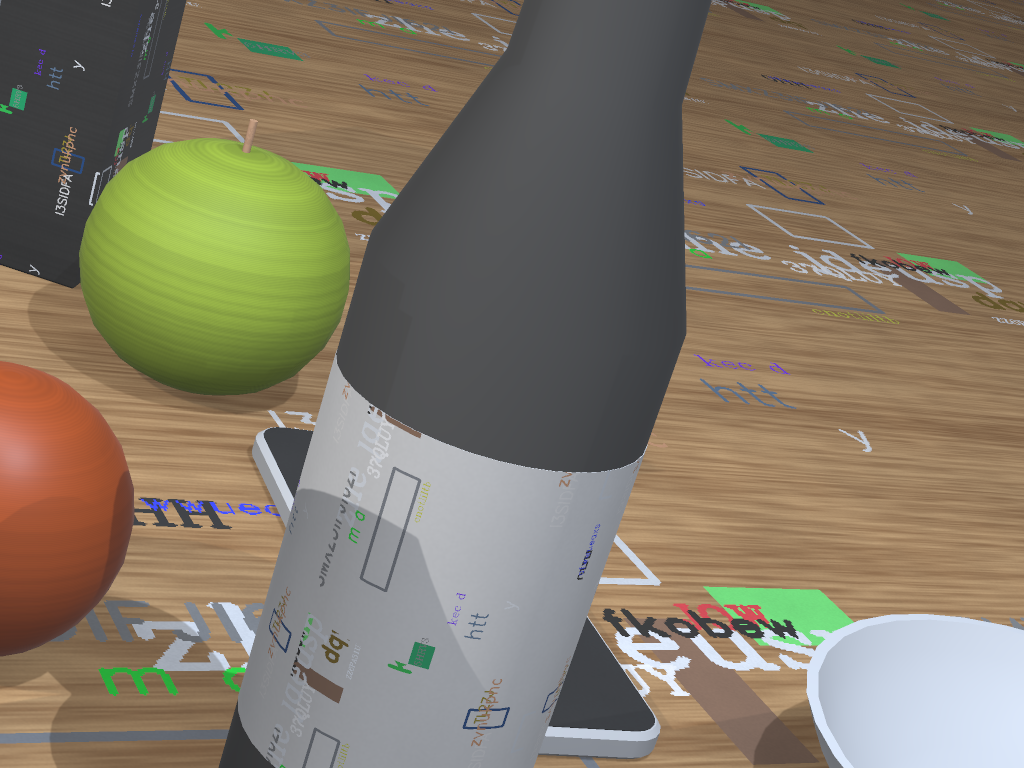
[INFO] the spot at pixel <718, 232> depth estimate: 98.6 cm
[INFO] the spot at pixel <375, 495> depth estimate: 33.2 cm
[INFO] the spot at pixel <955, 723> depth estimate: 51.8 cm
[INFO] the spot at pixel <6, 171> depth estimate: 64.0 cm
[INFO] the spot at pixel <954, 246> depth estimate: 112.1 cm
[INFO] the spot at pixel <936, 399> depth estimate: 83.0 cm
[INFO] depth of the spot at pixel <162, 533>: 51.0 cm
